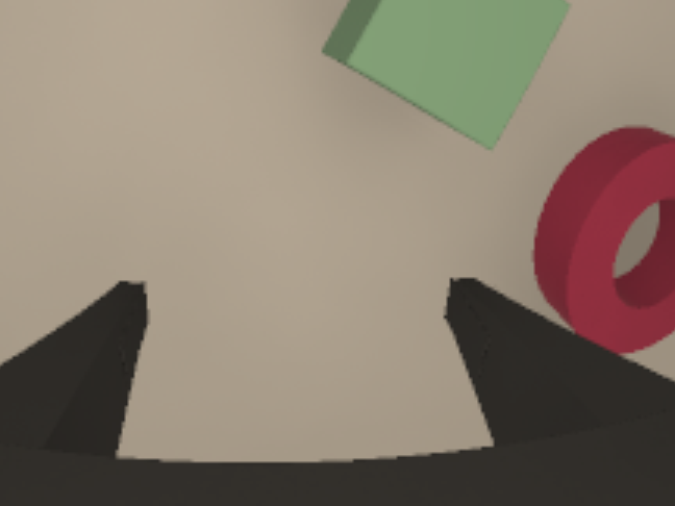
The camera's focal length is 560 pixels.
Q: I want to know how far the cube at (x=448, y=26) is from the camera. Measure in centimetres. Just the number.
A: 9.0
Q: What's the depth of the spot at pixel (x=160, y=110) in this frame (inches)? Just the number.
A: 4.6
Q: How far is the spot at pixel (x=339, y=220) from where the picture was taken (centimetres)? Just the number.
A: 13.6
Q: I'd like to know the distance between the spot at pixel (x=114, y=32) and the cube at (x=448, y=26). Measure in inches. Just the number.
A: 2.9
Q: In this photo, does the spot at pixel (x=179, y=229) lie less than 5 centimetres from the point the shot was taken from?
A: No.
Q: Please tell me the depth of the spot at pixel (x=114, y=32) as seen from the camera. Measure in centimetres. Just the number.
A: 10.9
